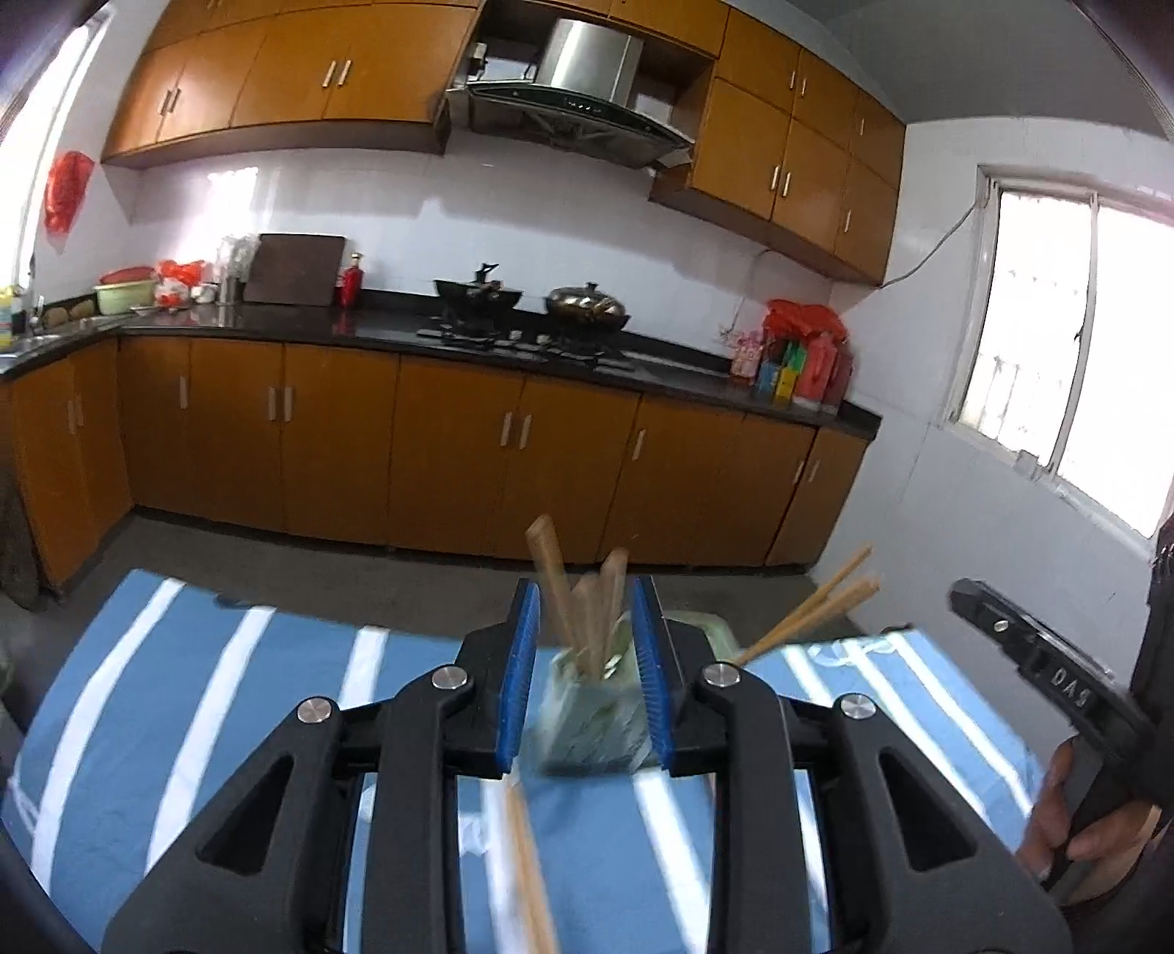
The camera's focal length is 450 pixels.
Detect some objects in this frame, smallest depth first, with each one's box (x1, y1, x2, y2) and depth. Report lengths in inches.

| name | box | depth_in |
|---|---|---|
| wooden cabinet | [187, 338, 282, 531] | 44.9 |
| wooden cabinet | [280, 346, 399, 545] | 48.1 |
| wooden cabinet | [388, 358, 522, 555] | 53.2 |
| dark cutting board | [244, 233, 346, 306] | 55.0 |
| wooden cabinet | [489, 377, 639, 564] | 57.9 |
| wooden cabinet | [772, 120, 849, 252] | 58.2 |
| red bottle | [340, 252, 364, 308] | 58.4 |
| wooden cabinet | [597, 398, 743, 564] | 62.3 |
| wooden cabinet | [835, 160, 897, 283] | 62.8 |
| wooden cabinet | [688, 415, 815, 567] | 68.6 |
| wooden cabinet | [767, 429, 867, 566] | 71.9 |

